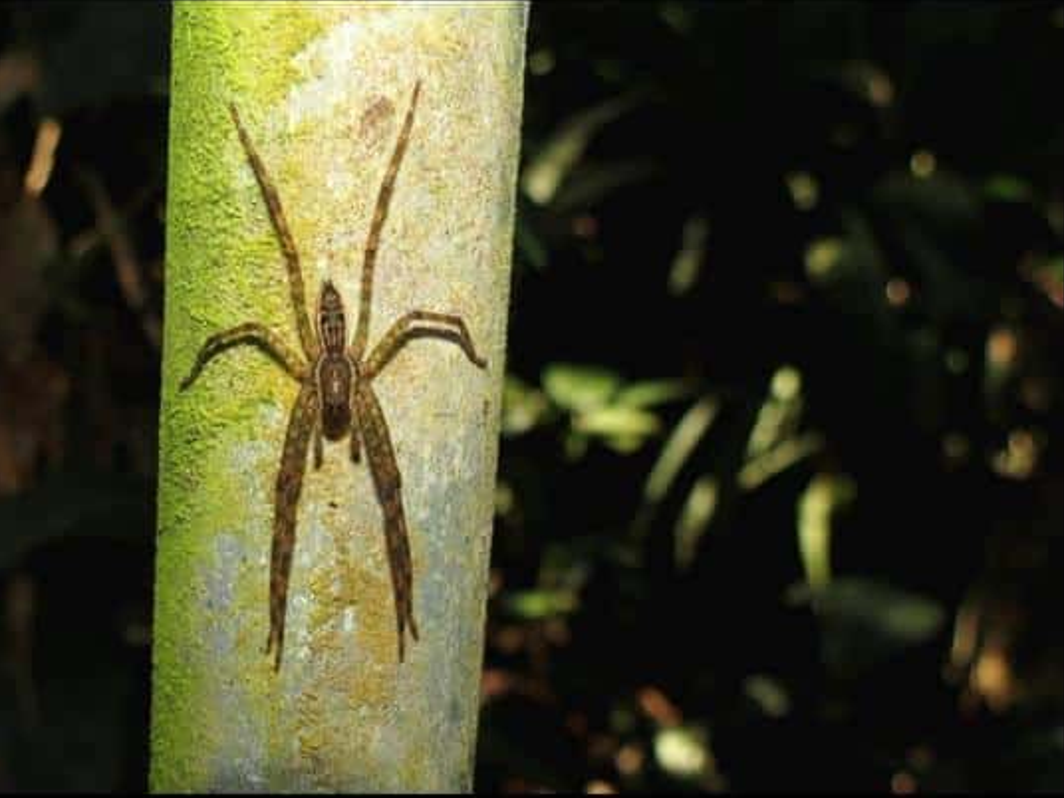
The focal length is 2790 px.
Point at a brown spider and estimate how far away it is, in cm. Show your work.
Position in the image: (334, 394)
Endpoints: (398, 660), (413, 88)
Span in the image = sqrt((413 - 398)**2 + (660 - 88)**2) = 572 px
True span ~ 7.9 cm
Depth = focal length * true span / span in the image = 2790 * 7.9 / 572 = 38.5 cm
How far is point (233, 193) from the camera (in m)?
0.39
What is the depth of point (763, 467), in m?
0.85
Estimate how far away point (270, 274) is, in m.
0.39
